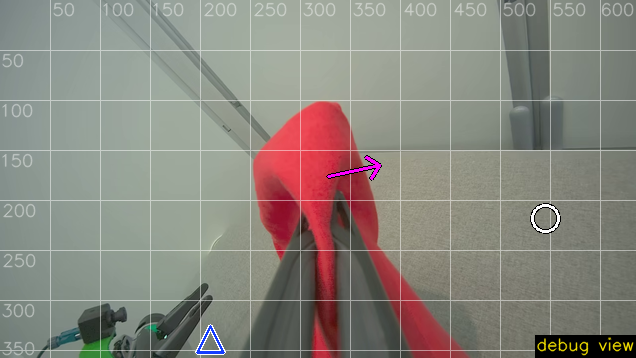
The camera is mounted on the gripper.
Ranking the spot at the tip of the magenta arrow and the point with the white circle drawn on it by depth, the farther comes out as the spot at the tip of the magenta arrow.
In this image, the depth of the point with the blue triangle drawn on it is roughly 41 centimetres.
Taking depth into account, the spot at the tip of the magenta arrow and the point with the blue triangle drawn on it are 43 centimetres apart.
